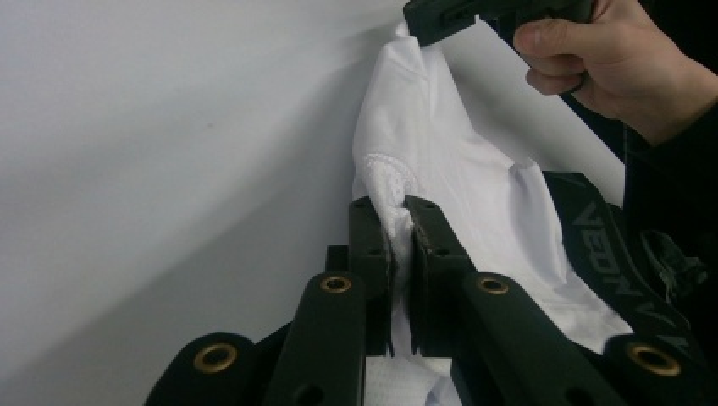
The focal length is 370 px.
What depth would a depth sensor at the camera report for the surface at [248, 254] in inches? No need to be exact.
5
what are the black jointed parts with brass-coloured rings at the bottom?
gripper jaws and linkage
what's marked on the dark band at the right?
It has large grey capital letters running along it.
What's the distance from my viewpoint to the black lettered waistband at [600, 239] in inches? No need to be exact.
8
Please give distance of the black lettered waistband at [600, 239] from the surface at [192, 234]. Measure in inches. No need to be exact.
9
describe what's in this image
A black gripper pinches a white garment with a dark lettered band over a pale surface, while a hand at the upper right holds another black tool at the fabric's top end.
camera to the surface at [310, 244] distance pls
Measure in inches. No need to be exact.
6
